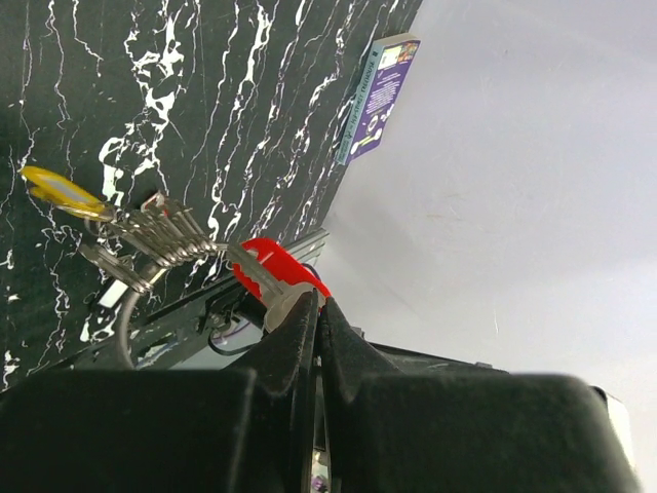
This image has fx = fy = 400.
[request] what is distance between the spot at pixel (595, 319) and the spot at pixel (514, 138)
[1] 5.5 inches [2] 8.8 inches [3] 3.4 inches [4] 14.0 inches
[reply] [4] 14.0 inches
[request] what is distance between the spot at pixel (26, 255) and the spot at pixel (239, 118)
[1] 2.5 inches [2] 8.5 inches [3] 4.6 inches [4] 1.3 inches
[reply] [2] 8.5 inches
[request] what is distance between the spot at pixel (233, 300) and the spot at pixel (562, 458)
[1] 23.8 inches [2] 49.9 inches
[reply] [1] 23.8 inches
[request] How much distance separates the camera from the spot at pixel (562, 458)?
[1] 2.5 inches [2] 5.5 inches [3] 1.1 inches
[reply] [3] 1.1 inches
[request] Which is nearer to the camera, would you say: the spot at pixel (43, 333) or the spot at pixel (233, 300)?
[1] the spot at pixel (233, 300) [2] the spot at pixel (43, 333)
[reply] [2] the spot at pixel (43, 333)
